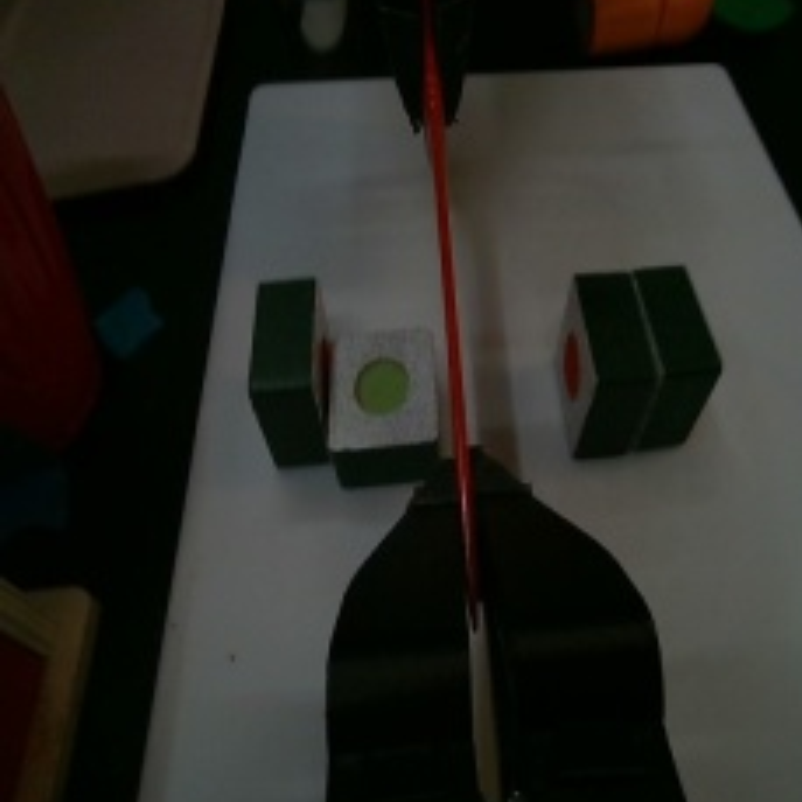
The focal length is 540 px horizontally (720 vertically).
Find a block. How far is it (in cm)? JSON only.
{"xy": [383, 408], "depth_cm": 19.2}
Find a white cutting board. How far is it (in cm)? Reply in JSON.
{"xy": [761, 548], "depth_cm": 19.6}
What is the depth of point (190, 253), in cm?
26.7
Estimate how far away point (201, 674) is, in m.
0.178
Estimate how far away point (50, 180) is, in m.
0.289
